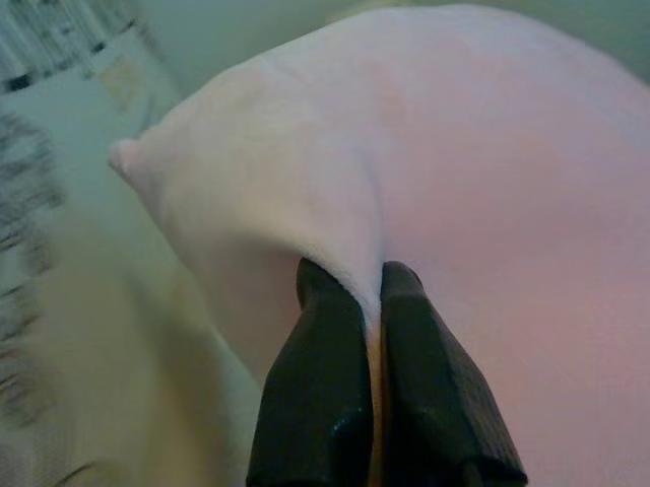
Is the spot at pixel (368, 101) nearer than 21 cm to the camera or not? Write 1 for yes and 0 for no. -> 1
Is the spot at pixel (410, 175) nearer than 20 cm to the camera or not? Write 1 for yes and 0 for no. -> 1
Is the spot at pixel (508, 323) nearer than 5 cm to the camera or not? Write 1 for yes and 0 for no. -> 0
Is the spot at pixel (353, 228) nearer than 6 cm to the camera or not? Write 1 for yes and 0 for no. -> 0
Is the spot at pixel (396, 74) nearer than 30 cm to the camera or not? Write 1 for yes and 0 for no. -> 1
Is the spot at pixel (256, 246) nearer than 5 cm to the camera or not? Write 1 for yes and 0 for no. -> 0
